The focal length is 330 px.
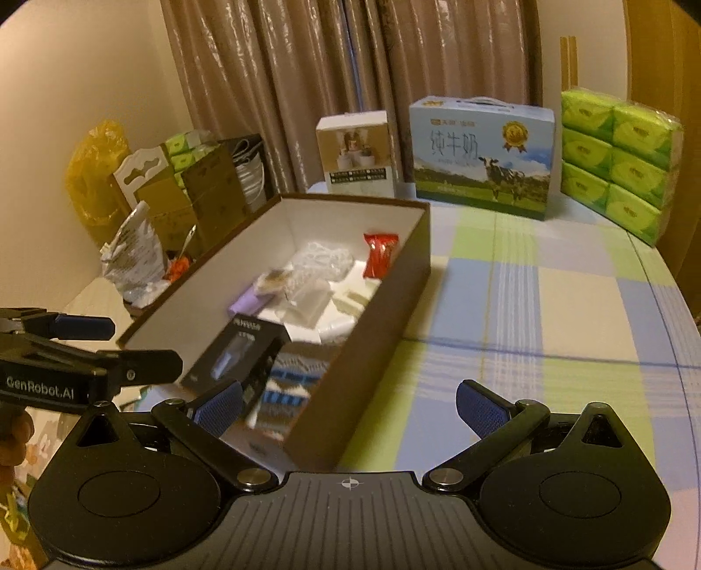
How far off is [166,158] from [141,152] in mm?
136

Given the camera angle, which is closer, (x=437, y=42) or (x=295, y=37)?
(x=437, y=42)

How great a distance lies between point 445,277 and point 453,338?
11.6 cm

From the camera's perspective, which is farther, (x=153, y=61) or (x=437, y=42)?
(x=153, y=61)

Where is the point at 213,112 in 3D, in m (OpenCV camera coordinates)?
(-0.791, -1.089, 1.539)

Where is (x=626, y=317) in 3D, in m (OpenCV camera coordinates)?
(0.396, 0.023, 0.344)

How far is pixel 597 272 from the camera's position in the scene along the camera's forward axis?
0.418m

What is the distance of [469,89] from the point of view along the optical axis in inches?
44.33

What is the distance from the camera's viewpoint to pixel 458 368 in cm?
35.3

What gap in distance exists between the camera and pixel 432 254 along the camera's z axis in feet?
1.685

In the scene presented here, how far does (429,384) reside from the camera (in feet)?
1.135

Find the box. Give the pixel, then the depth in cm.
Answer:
(373, 351), 31.2 cm

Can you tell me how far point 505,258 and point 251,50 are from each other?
1.528 metres

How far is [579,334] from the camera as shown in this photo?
1.141 ft

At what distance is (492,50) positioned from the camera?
3.268 ft

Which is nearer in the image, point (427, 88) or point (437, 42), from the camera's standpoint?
point (437, 42)

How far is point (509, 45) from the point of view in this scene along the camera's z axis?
931mm

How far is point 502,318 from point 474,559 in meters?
0.402
